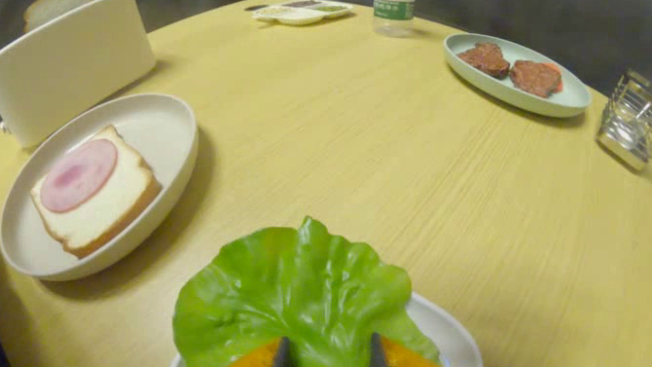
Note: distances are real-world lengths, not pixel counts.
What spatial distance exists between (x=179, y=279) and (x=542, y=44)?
0.723m

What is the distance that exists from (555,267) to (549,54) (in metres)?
0.555

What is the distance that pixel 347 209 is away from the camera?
22.4cm

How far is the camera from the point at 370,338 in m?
0.129

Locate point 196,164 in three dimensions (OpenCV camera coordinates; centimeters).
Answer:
(-11.1, -2.2, 25.8)

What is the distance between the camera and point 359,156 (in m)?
0.261

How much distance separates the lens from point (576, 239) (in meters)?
0.194

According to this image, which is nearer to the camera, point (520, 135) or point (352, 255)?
point (352, 255)

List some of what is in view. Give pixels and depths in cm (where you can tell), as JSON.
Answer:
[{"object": "pale blue tray", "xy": [561, 104], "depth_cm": 27.2}, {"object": "white oval plate", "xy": [163, 113], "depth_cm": 28.0}, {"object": "bread slice", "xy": [54, 3]}, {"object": "green lettuce leaf", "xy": [299, 288], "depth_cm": 14.8}, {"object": "wire basket", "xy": [636, 119]}, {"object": "cream toaster", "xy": [66, 66]}]

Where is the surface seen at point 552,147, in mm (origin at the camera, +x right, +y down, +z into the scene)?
(230, -51, 267)

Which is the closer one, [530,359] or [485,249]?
[530,359]

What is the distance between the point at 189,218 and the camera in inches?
8.62

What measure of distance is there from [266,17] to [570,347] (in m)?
0.648

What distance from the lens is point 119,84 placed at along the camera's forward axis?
1.106ft

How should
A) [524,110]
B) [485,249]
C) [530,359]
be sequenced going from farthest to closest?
[524,110] > [485,249] > [530,359]

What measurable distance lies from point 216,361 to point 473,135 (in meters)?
0.289

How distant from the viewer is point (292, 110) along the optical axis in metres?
0.308

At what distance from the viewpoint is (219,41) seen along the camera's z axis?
460mm
